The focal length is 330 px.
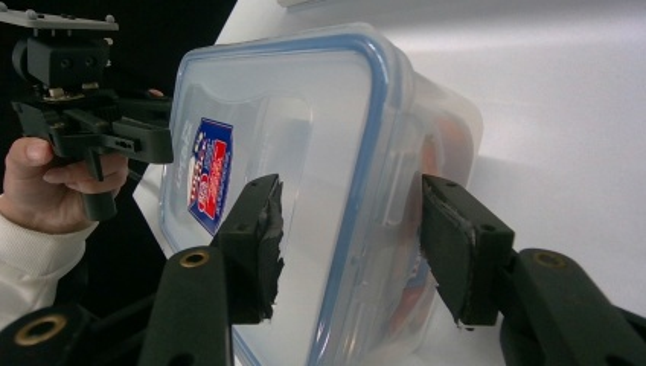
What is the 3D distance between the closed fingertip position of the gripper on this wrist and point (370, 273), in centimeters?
2.8

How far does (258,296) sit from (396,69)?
0.209ft

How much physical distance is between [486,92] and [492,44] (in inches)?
1.10

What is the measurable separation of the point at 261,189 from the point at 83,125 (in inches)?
7.34

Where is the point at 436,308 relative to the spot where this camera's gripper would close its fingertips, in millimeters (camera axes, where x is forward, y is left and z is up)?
(28, -40, -45)

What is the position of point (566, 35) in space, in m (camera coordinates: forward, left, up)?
(0.146, -0.109, 0.066)

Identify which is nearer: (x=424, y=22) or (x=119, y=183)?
(x=424, y=22)

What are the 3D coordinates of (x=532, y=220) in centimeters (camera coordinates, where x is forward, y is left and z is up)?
(13.1, -8.4, -1.5)

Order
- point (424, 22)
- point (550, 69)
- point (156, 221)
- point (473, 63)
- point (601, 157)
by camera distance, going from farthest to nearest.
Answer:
1. point (156, 221)
2. point (424, 22)
3. point (473, 63)
4. point (550, 69)
5. point (601, 157)

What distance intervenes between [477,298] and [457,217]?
0.061 ft

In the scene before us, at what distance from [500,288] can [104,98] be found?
0.284m

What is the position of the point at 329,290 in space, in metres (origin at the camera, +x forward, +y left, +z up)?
(0.086, -0.002, -0.028)

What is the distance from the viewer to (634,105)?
0.396 feet

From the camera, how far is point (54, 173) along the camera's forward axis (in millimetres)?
250

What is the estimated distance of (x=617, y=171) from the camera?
118mm

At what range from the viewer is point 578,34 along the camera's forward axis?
0.143 m

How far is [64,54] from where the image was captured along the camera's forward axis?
8.69 inches

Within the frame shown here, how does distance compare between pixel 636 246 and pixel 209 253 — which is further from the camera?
pixel 636 246

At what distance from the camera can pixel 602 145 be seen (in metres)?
0.123

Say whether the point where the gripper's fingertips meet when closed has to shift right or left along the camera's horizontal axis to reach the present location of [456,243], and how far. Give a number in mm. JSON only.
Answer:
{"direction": "right", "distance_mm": 23}

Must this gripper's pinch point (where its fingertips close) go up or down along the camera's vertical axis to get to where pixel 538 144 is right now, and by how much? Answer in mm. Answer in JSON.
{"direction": "up", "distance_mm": 25}

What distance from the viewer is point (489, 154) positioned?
15.2 cm

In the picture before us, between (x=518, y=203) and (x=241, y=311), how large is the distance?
0.119m

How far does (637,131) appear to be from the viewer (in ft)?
0.385

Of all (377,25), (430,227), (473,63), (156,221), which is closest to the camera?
(430,227)

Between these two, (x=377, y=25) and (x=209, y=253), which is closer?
(x=209, y=253)

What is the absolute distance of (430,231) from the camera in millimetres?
93
